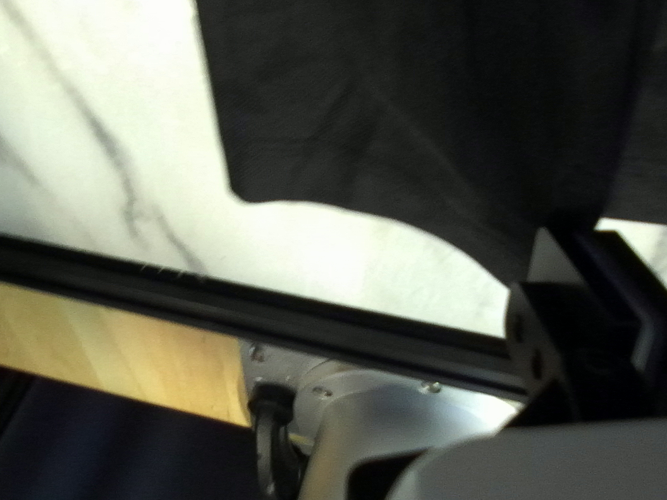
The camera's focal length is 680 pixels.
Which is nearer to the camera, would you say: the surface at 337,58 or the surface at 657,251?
surface at 337,58
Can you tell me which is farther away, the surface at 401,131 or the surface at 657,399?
surface at 401,131
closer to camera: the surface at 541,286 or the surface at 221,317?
surface at 541,286
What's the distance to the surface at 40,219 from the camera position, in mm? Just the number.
293
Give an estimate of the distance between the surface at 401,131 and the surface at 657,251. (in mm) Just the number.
92
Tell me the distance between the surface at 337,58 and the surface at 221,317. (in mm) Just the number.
141
